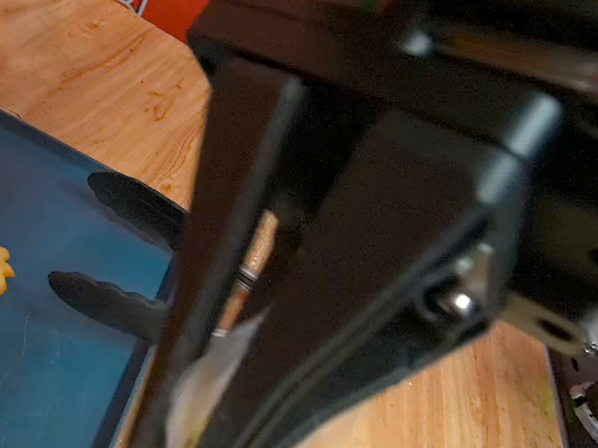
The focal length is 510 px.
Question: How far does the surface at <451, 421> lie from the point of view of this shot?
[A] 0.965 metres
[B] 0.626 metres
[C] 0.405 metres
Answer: [C] 0.405 metres

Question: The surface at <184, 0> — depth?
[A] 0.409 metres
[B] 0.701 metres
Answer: [B] 0.701 metres

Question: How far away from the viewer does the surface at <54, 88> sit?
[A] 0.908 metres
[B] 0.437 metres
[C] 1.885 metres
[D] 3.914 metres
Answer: [B] 0.437 metres

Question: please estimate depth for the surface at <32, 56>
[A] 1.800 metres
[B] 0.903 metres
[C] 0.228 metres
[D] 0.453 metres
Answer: [D] 0.453 metres

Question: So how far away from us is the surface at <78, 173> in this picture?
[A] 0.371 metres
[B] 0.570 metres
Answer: [A] 0.371 metres

